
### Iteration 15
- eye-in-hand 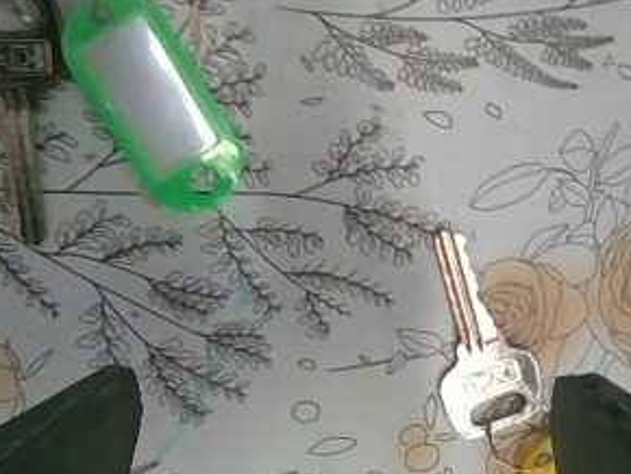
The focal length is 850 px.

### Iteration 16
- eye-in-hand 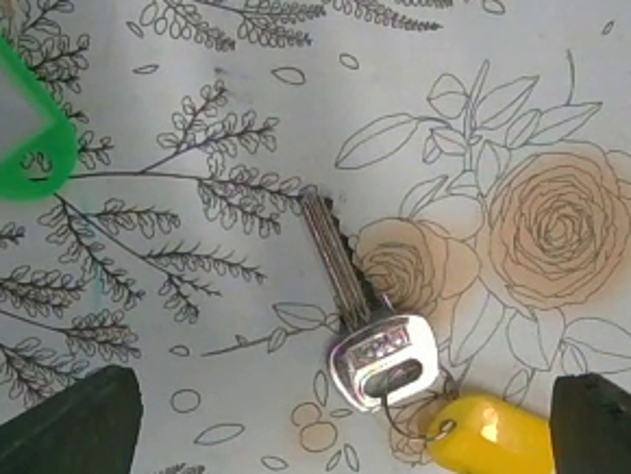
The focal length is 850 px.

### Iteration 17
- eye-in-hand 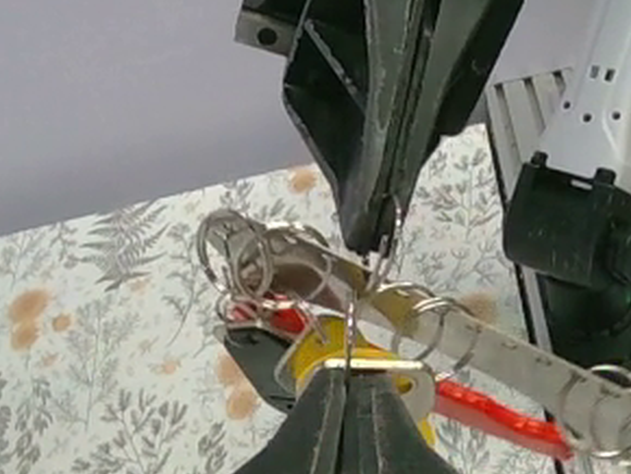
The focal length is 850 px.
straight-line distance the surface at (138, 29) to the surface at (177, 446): 16.0 in.
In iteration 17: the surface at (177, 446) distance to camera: 26.8 in.
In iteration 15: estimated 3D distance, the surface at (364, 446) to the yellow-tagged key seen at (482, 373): 1.3 in.
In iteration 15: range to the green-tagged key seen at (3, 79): 6.9 in.
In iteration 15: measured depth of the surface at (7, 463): 3.8 in.
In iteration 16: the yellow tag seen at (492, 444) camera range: 7.8 in.
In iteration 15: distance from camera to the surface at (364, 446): 8.0 in.
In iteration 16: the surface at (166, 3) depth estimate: 6.8 in.
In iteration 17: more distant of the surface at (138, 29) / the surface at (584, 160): The surface at (138, 29).
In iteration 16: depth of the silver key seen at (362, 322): 7.6 in.
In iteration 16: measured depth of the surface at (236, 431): 7.6 in.
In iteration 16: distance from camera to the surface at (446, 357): 7.9 in.
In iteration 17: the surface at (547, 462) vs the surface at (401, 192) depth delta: 14.5 in.
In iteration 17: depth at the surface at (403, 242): 30.1 in.
